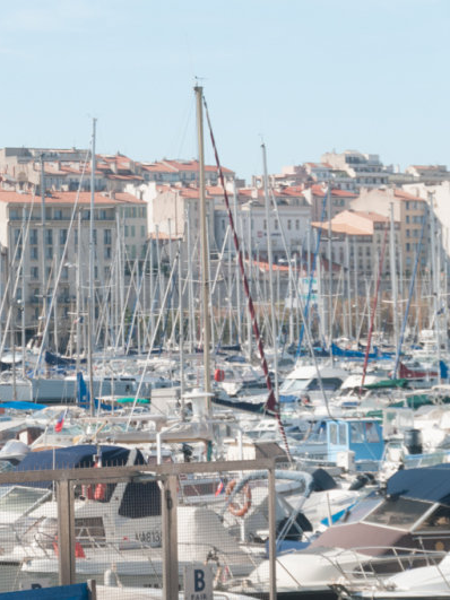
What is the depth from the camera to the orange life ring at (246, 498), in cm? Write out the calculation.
Opposite edges: (235, 481), (235, 516)
Actual span across the view ~ 31.9 cm
Span in pixels = 516 - 481 = 35 px
Focal length ~ 2850 px
Distance = focal length * actual span / span in pixels = 2850 * 31.9 / 35 = 2597.6 cm
